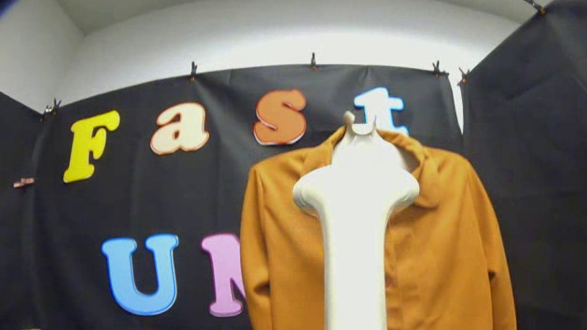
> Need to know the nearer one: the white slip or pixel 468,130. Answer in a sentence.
I can't see the white slip here.
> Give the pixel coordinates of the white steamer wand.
355,276
